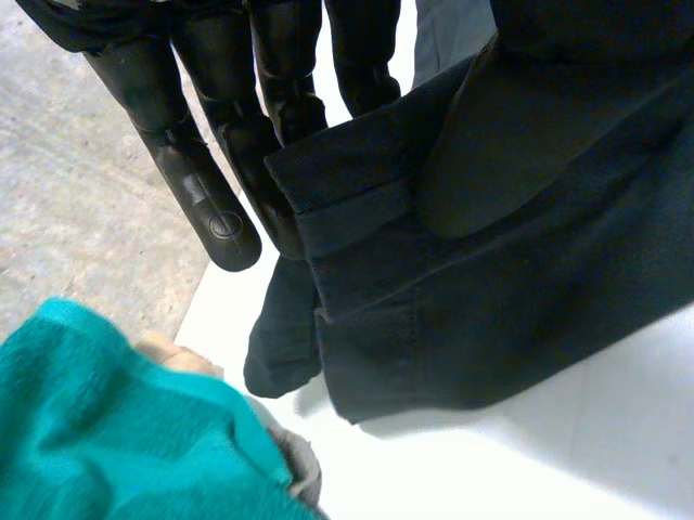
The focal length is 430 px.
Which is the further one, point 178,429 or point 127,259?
point 127,259

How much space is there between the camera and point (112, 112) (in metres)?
0.553

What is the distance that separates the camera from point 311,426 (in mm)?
252

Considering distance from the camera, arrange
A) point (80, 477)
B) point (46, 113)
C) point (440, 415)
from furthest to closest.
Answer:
point (46, 113)
point (80, 477)
point (440, 415)

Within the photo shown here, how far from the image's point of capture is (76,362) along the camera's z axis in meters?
0.270

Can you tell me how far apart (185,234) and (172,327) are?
0.131 metres

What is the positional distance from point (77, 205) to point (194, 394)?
36.8 cm

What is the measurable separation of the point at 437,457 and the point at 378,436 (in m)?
0.035

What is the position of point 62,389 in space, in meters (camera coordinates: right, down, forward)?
(-0.180, 0.079, 0.265)

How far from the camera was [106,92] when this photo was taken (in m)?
0.550

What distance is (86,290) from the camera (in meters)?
0.526

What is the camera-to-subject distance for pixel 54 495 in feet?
0.746

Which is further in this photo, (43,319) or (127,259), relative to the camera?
(127,259)

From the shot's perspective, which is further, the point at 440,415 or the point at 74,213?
the point at 74,213

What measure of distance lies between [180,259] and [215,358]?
225mm

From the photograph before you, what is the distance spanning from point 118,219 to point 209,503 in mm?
454

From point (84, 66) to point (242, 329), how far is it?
419 mm

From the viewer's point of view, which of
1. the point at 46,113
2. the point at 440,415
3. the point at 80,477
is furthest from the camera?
the point at 46,113

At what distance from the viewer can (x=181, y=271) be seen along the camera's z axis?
593 millimetres

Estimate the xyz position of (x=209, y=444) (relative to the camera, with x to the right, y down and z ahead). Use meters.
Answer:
(-0.076, 0.100, 0.234)

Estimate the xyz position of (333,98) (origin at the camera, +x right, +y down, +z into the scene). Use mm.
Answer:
(-17, -187, 479)

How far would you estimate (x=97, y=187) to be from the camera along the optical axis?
53.9 cm

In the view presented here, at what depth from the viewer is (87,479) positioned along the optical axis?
234 mm
